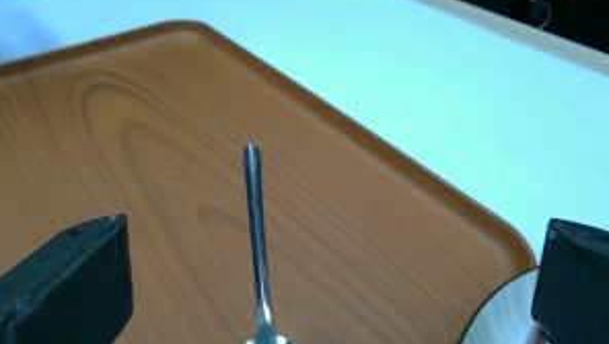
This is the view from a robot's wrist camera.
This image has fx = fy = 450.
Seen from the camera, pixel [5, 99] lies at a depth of 33.8 centimeters.
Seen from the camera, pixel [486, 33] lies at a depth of 44.6 centimeters.
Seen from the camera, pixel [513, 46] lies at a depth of 42.7 centimeters.
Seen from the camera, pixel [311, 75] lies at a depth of 37.8 centimeters.
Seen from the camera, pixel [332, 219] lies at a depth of 24.9 centimeters.
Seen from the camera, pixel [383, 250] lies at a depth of 23.3 centimeters.
